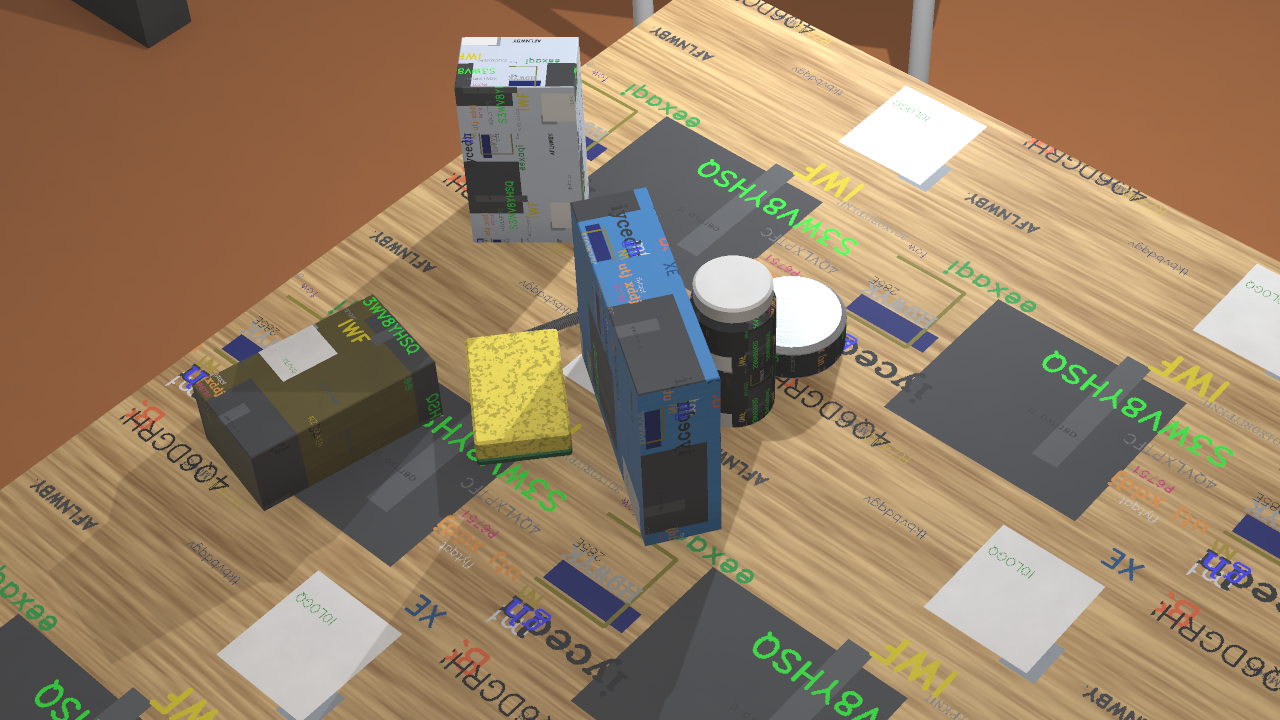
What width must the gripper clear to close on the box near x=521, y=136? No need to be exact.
0.1 m
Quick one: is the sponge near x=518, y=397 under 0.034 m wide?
Nope
